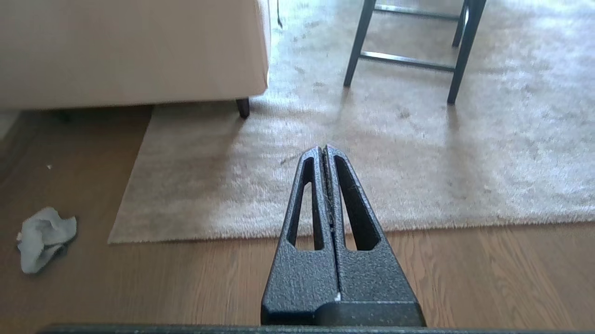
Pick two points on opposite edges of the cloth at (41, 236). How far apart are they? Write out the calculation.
Physical size ≈ 10.7 cm
Opposite edges: (25, 220), (56, 252)
Size in pixels = √((56 - 25)² + (252 - 220)²) = 45 px
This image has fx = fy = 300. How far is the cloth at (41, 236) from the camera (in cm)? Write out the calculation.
Depth = focal length · physical size / size in pixels = 300 · 10.7 / 45 = 71.3 cm
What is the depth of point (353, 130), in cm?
98.5
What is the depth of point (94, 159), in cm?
96.4
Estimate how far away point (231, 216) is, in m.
0.819
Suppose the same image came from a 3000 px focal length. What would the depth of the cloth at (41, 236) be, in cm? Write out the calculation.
Depth = focal length · physical size / size in pixels = 3000 · 10.7 / 45 = 713.3 cm
